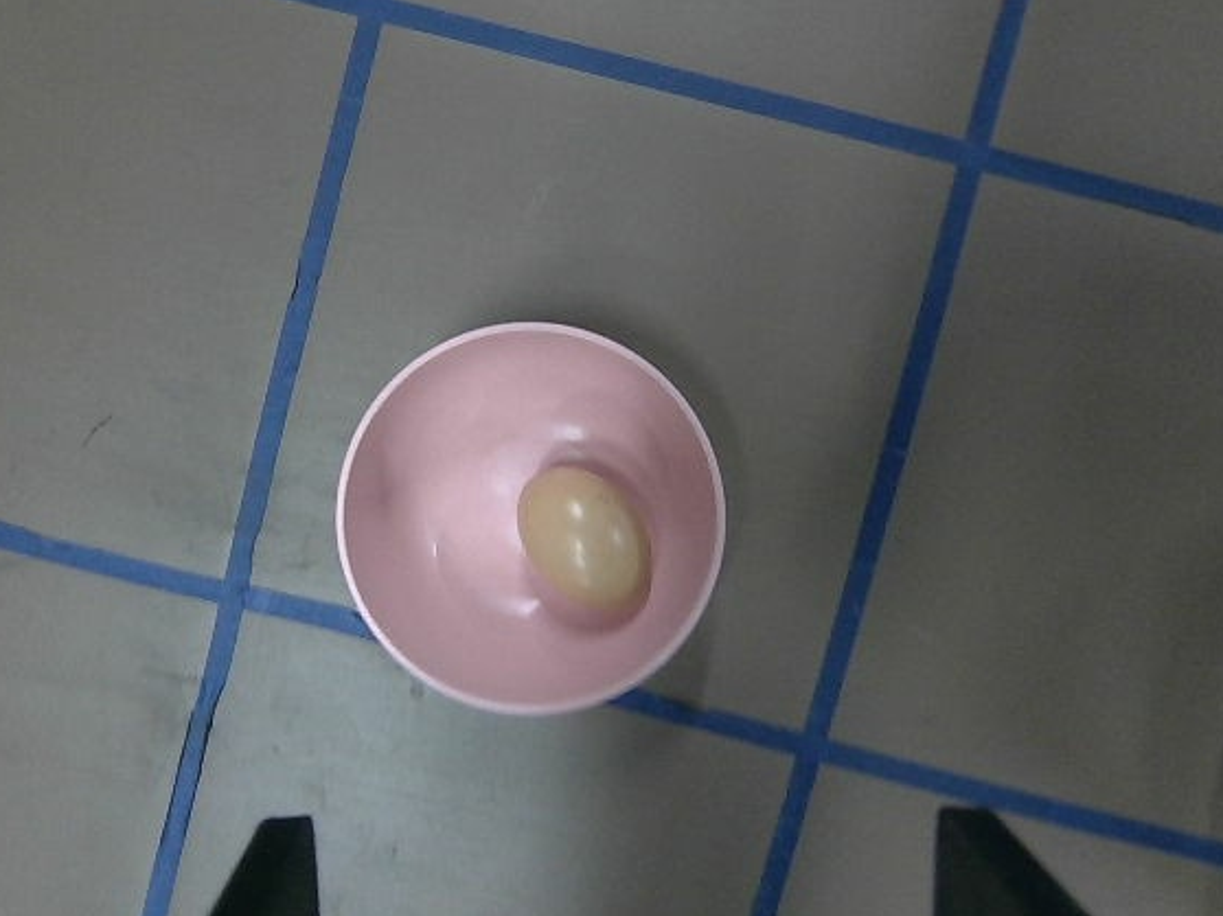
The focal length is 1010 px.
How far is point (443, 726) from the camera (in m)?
0.410
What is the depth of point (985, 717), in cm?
40.0
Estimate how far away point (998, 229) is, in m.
0.391
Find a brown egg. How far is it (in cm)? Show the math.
Pixel: (584, 533)
Endpoints: (530, 482), (643, 595)
Size in the image = √((643 - 530)² + (595 - 482)²) = 160 px
Real size ≈ 5.9 cm
Distance = focal length · real size / size in the image = 1010 · 5.9 / 160 = 37.2 cm
